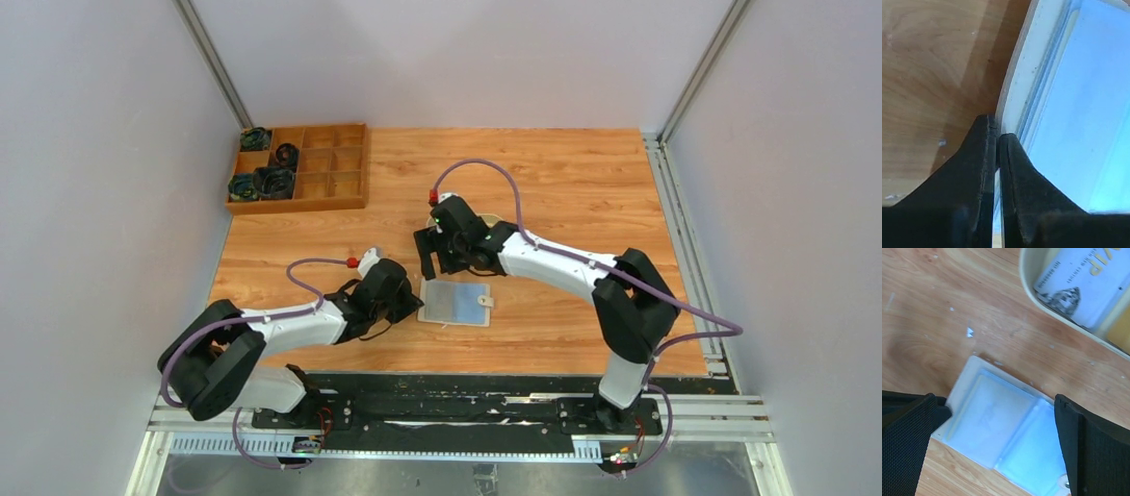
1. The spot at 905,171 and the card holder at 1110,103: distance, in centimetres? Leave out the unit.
9.8
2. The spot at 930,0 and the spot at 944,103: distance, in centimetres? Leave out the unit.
3.7
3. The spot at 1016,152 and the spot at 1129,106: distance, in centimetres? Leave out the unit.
10.7
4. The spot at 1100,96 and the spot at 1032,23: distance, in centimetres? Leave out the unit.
6.0
